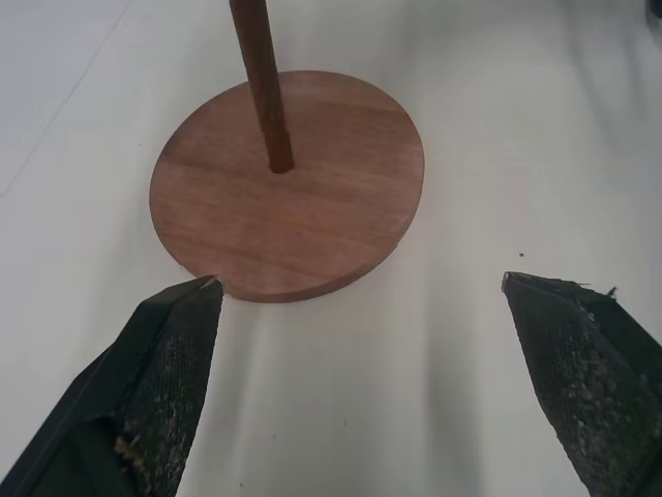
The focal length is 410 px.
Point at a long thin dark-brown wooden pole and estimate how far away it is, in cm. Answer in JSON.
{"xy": [263, 97], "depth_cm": 16.8}
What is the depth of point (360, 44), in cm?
26.1
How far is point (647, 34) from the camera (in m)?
0.231
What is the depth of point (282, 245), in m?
0.189
